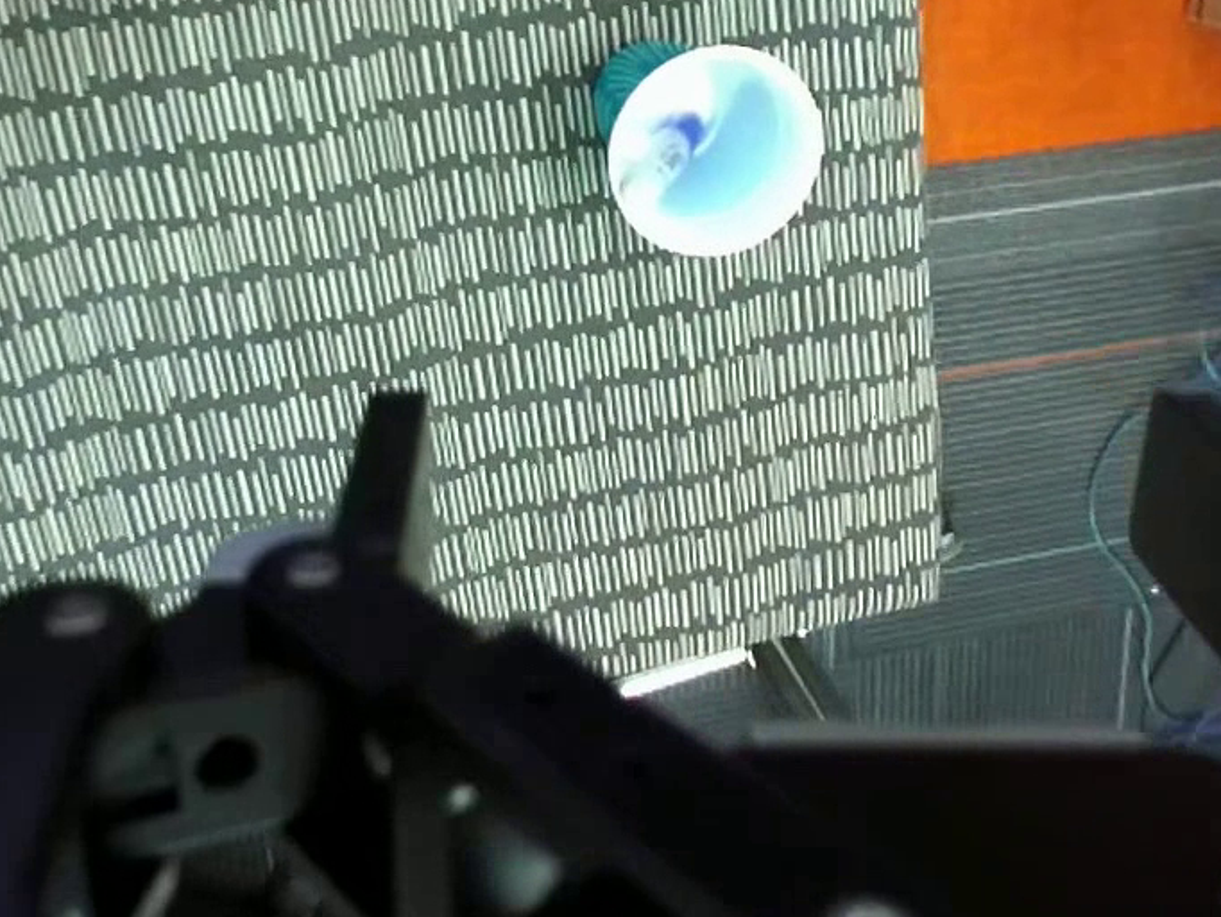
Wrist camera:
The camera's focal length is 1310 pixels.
Q: Tell me how wide the mug is. [cm] Just the number.
A: 9.6
Q: Tell me how far into the scene the marker sits, measured from the camera. [cm] Just the number.
A: 62.3
Q: what is distance between the mug located at (765, 165) and the marker located at (661, 156)
[cm] Just the number.
A: 5.0
